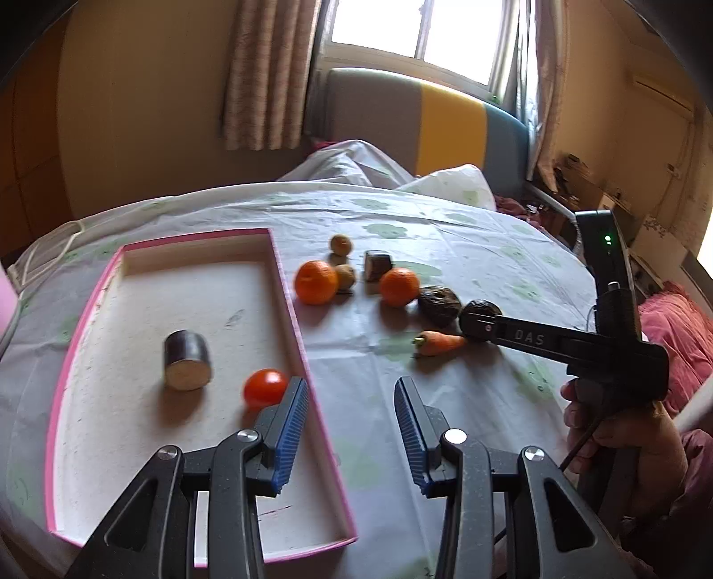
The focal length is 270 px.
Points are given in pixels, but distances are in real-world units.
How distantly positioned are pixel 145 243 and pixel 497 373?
0.391 meters

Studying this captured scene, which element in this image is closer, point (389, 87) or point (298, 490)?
point (298, 490)

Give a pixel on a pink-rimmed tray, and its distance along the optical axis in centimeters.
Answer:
[281,286], 22.6 centimeters

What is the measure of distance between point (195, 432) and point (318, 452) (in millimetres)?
81

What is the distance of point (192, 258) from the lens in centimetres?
27.1

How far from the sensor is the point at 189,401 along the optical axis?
15.8 centimetres

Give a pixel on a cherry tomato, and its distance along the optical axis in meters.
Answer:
(265,388), 0.155 meters

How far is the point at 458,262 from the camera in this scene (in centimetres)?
35.6

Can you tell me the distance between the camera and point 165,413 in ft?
0.479

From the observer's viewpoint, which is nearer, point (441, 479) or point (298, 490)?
point (441, 479)

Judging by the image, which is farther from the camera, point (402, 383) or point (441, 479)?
point (402, 383)

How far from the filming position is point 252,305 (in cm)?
23.7

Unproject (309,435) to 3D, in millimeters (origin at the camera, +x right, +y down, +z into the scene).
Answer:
(-26, 78, 159)

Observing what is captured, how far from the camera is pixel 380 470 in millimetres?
149

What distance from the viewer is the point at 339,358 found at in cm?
21.3

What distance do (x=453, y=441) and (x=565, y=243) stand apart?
1793mm

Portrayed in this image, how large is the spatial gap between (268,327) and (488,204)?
2.387 feet

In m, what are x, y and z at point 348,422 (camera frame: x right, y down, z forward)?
(-0.002, 0.074, 0.173)

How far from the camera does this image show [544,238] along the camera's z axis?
20.85 inches
